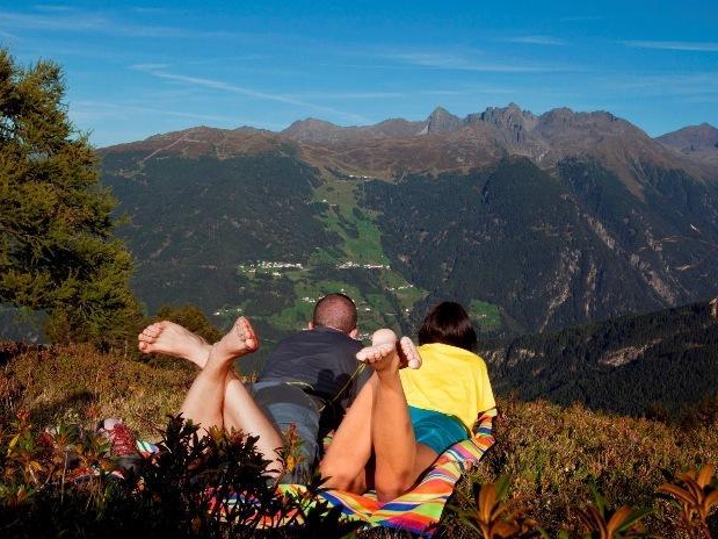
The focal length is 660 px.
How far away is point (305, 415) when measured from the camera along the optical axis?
17.7 feet

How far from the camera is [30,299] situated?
747 inches

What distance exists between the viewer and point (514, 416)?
818 cm

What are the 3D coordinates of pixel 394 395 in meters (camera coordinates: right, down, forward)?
(0.22, 0.75, 3.95)

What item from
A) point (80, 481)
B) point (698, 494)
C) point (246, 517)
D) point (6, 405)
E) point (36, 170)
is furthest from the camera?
point (36, 170)

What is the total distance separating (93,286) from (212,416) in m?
17.4

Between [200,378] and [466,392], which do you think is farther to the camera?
[466,392]

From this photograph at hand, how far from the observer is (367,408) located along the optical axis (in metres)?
4.30

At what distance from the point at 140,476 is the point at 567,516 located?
2.65 m

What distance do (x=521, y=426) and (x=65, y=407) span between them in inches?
205

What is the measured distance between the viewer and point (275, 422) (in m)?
5.23

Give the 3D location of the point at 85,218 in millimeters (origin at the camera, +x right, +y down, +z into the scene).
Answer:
(-8530, -1572, 20663)

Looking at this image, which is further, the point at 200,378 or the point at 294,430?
the point at 200,378

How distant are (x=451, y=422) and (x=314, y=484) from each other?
332cm

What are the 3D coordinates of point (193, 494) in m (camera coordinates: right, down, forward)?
(-0.69, 0.93, 2.75)

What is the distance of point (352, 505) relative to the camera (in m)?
4.31

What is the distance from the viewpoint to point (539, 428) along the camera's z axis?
735cm

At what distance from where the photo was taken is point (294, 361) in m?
6.45

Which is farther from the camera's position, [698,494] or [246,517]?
[246,517]

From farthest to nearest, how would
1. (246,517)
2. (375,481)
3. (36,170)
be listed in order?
(36,170) > (375,481) > (246,517)

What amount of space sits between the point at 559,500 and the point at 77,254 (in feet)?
63.1

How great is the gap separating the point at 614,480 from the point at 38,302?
1802cm

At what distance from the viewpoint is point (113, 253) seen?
21.4 metres
